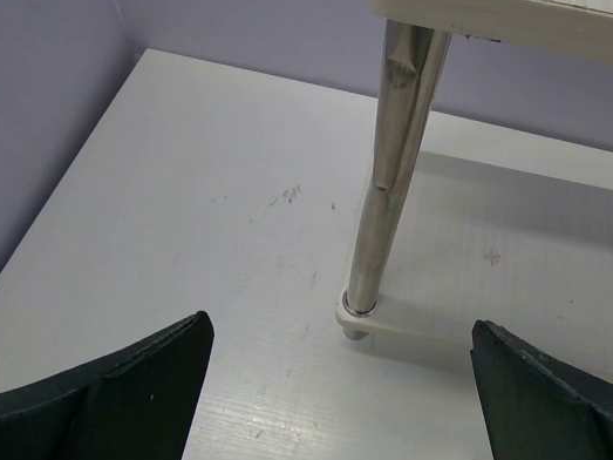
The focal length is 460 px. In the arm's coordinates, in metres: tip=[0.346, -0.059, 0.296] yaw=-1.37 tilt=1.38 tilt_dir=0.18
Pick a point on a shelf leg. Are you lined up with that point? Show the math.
Shelf leg: at (415, 51)
Spot straight below the gripper: (317, 448)
Offset right in the picture ~ 0.021 m
Offset up in the picture ~ 0.090 m
Picture right, in the arm's axes = (cos(yaw), sin(yaw)) = (cos(-1.37), sin(-1.37)) = (0.199, -0.980)
Picture up, in the arm's axes = (-sin(yaw), cos(yaw)) = (0.980, 0.199)
Move = offset right * picture right + offset up * picture up = 0.021 * (0.199, -0.980) + 0.090 * (0.980, 0.199) = (0.092, -0.003) m
Target = tip + move = (0.346, -0.059) + (0.092, -0.003) = (0.438, -0.062) m
Distance to move = sqrt(0.092**2 + (-0.003)**2) = 0.092 m
Lined up (within 0.02 m)? 0.092 >= 0.02, so no
